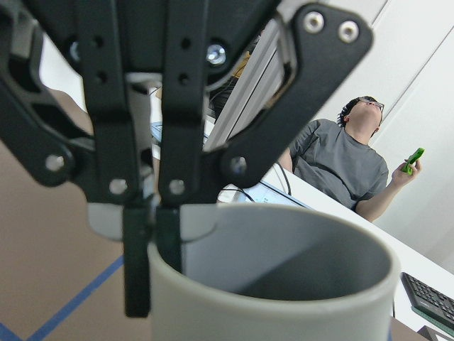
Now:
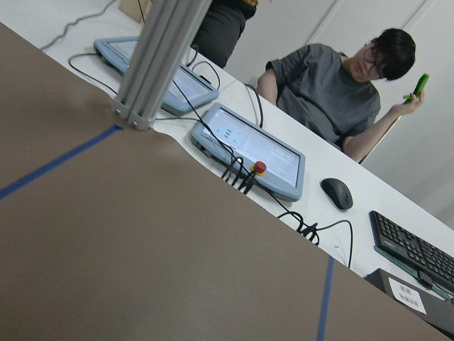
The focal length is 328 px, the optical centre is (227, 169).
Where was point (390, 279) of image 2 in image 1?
[438, 336]
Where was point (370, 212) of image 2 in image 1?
[401, 274]
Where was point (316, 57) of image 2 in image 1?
[325, 130]
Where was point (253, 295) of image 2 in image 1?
out of view
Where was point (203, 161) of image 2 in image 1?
hidden
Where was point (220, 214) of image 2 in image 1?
hidden
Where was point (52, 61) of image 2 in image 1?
hidden
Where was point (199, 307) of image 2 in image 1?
out of view
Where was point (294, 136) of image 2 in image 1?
[319, 202]
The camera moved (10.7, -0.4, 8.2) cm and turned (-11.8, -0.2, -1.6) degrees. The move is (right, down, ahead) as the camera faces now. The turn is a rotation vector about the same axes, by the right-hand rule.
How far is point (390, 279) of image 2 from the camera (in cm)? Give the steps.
Same point in image 1: (438, 336)
Lens distortion: small
Without the rotation = (438, 336) rotated by (11.8, 0.2, 1.6) degrees = (420, 263)
Shift in x = 420 - 390 = 30 px
Pixels from centre = 420 - 227 = 193 px
Depth = (focal length * move right - pixels from centre * move ahead) / shift = (328 * 10.7 - 193 * 8.2) / 30 = (3509.6 - 1582.6) / 30 = 1927 / 30 = 64.2 cm
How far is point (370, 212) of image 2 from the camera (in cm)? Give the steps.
Same point in image 1: (401, 274)
Lens distortion: small
Without the rotation = (401, 274) rotated by (11.8, 0.2, 1.6) degrees = (393, 208)
Shift in x = 393 - 370 = 23 px
Pixels from centre = 393 - 227 = 166 px
Depth = (focal length * move right - pixels from centre * move ahead) / shift = (328 * 10.7 - 166 * 8.2) / 23 = (3509.6 - 1361.2) / 23 = 2148.4 / 23 = 93.4 cm
